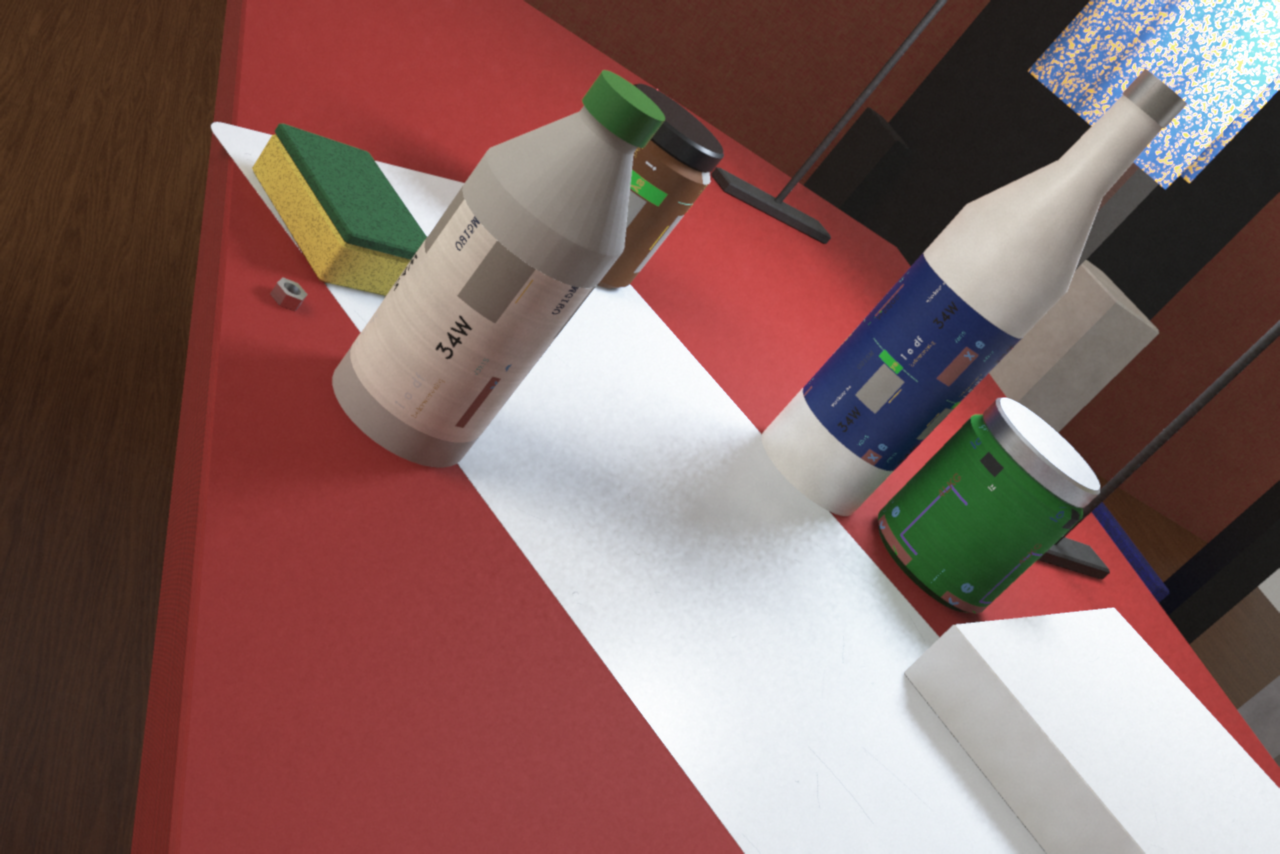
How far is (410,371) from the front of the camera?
0.517 meters

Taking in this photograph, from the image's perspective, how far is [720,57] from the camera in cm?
372.1

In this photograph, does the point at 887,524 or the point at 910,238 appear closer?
the point at 887,524

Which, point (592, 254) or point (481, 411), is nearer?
point (592, 254)

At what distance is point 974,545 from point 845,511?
0.079 metres

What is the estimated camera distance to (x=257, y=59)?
2.489 feet

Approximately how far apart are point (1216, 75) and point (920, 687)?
58.7 cm

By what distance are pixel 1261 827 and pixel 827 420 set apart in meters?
0.332

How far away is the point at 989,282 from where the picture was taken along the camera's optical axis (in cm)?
72.1

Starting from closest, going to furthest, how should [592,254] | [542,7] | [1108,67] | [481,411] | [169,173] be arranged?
[592,254]
[481,411]
[1108,67]
[169,173]
[542,7]

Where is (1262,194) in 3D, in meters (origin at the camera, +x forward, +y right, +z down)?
(2.736, 1.310, -0.489)

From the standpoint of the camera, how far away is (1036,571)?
96.5 cm

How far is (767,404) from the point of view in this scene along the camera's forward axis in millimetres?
867

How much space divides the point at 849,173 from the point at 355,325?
293.6 cm

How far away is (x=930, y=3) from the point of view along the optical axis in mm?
3741

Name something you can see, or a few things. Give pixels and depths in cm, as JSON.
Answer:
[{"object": "nut", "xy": [288, 294], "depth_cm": 56.2}, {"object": "bottle", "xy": [956, 312], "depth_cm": 73.0}]

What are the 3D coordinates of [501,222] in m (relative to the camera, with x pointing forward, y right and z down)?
(0.489, -0.052, -0.077)

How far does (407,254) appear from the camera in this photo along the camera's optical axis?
618mm
